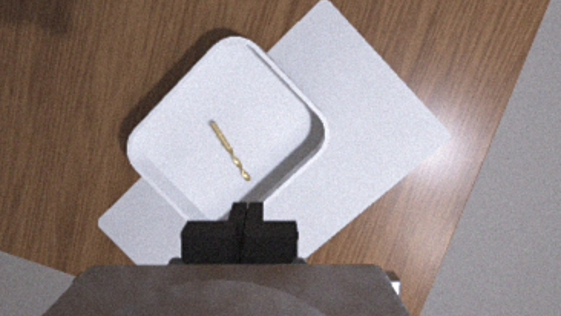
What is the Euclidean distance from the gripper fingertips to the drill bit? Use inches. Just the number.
11.9

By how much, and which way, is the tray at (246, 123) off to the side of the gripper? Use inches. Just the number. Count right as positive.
-0.8

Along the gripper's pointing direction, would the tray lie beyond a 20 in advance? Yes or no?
No.

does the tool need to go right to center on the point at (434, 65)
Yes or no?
Yes.

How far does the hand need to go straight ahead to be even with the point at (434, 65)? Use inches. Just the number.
10.9

